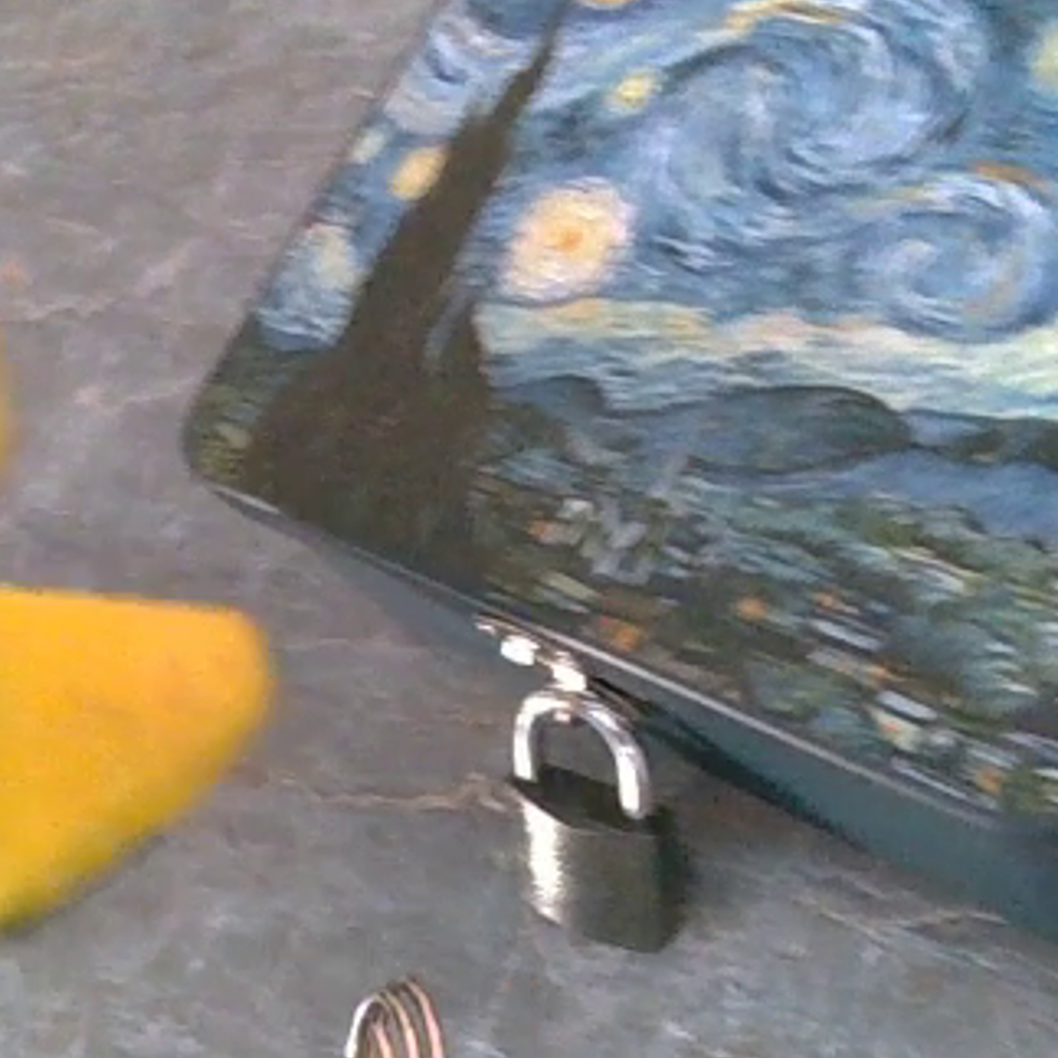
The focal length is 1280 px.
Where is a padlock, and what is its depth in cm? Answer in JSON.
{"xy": [604, 846], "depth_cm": 21.9}
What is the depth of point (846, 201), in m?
0.18
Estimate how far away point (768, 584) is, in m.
0.17
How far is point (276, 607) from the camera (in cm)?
31.3
